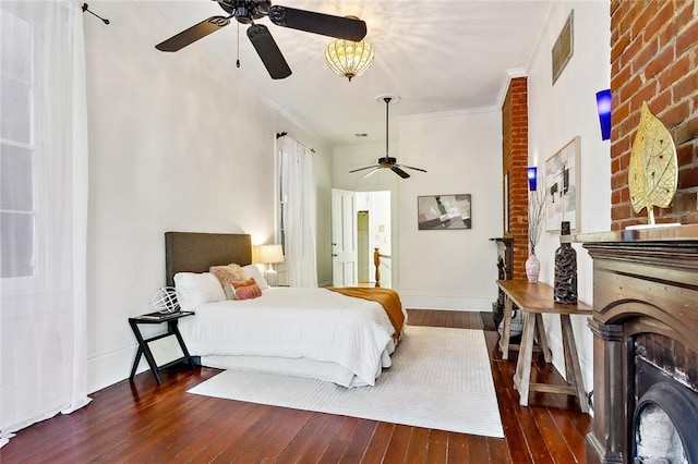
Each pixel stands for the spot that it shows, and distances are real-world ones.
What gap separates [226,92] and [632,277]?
14.4 feet

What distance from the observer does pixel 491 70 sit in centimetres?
461

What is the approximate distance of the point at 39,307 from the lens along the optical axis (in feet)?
7.79

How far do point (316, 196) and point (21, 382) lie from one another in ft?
18.4

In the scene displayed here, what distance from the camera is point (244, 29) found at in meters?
3.65

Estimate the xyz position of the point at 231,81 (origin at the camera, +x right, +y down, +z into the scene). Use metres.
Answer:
(-1.42, -1.83, 4.62)

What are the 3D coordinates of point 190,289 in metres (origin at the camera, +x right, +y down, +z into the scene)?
(-1.43, 0.52, 3.45)

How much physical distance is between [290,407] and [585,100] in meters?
2.95

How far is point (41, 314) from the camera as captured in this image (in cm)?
238

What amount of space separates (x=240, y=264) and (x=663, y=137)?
418 cm

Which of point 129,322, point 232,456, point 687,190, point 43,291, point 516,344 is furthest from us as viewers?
point 516,344

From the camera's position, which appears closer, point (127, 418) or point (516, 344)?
point (127, 418)

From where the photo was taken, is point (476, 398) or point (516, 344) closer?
point (476, 398)

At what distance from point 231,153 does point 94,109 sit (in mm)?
1826

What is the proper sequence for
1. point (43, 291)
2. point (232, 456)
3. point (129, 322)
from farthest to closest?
point (129, 322) > point (43, 291) > point (232, 456)

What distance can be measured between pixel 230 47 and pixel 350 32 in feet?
7.72

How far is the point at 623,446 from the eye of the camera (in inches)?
61.7

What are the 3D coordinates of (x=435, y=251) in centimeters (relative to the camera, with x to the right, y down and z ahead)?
(143, 32, 630)

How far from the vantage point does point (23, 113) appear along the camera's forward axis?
236 cm

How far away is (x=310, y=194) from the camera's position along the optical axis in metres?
6.68

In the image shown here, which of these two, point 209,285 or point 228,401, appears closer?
point 228,401

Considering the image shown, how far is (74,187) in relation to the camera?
261cm

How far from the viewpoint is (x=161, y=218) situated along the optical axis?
351 centimetres
